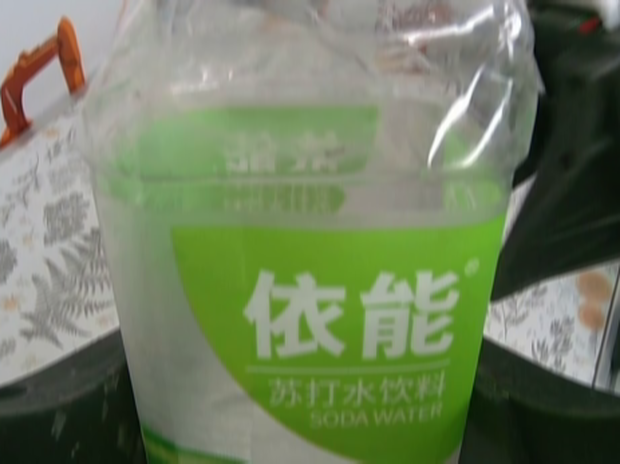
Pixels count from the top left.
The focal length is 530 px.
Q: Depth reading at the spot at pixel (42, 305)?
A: About 53.0 cm.
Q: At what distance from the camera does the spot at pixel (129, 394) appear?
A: About 8.4 cm.
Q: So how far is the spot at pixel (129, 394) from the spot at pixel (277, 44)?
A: About 5.9 cm.
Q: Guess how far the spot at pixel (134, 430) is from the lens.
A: About 8.5 cm.
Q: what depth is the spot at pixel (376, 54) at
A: About 6.6 cm.
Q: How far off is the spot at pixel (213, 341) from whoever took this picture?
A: About 6.7 cm.
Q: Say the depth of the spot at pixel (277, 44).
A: About 6.6 cm.
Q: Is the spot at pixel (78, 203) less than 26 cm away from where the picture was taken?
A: No.
